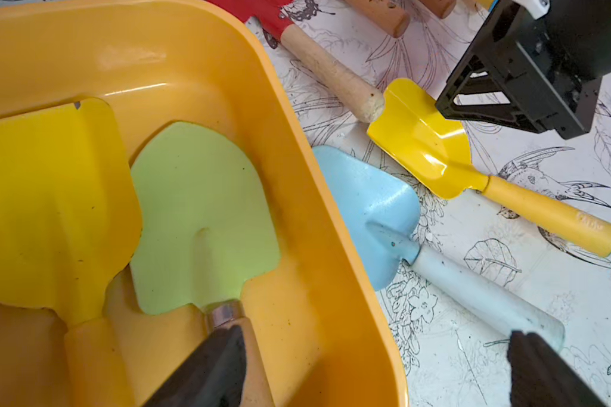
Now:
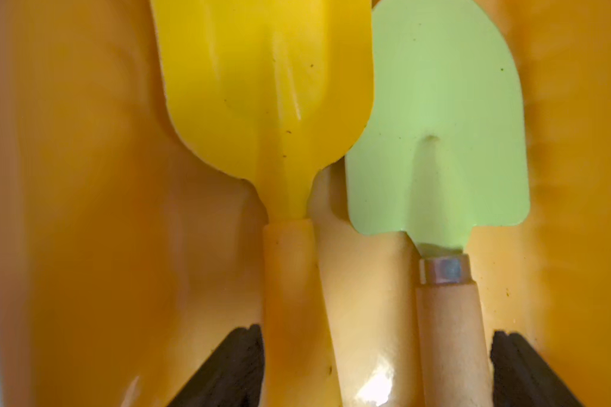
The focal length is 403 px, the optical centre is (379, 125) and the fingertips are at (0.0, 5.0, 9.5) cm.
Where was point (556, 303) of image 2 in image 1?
[320, 315]
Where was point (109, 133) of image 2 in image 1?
out of view
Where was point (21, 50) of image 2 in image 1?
out of view
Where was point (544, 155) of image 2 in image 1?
[283, 216]
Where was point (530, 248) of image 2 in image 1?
[296, 283]
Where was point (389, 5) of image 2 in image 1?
[150, 150]
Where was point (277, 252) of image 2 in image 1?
[75, 349]
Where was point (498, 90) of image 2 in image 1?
[243, 183]
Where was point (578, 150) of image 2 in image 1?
[296, 207]
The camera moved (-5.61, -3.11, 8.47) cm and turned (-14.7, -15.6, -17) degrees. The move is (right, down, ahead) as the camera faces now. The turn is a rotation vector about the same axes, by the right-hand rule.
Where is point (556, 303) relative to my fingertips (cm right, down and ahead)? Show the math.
In image 1: (320, 315)
Lens distortion: small
Corrected for the turn = (320, 315) rotated by (14.7, 15.6, 17) degrees = (396, 192)
Disparity in x = 396 − 556 = -160 px
Pixels from centre = 396 − 379 = 17 px
Depth = (focal length × move right − pixels from centre × move ahead) ÷ disparity = (403 × (-5.61) − 17 × 8.47) ÷ (-160) = (-2260.83 − 143.99) ÷ (-160) = -2404.82 ÷ (-160) = 15.0 cm
Right of the camera ≈ 6.6 cm
Down from the camera ≈ 6.2 cm
From the fingertips = (right, down, depth) − fingertips = (6.6, 6.2, 15.0) − (0.0, 5.0, 9.5) = (6.6, 1.2, 5.5) cm
Is that point where the fingertips would close? no
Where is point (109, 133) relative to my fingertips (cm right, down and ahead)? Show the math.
In image 1: out of view, so can't triangulate
Estimated depth ≈ 11.2 cm
Right of the camera = (x − centre x) × depth ÷ focal length = (109 − 379) × 11.2 ÷ 403 = -7.5 cm
Down from the camera = (y − centre y) × depth ÷ focal length = (133 − 125) × 11.2 ÷ 403 = 0.2 cm
From the fingertips = (right, down, depth) − fingertips = (-7.5, 0.2, 11.2) − (0.0, 5.0, 9.5) = (-7.5, -4.8, 1.7) cm
Is that point where the fingertips would close? no
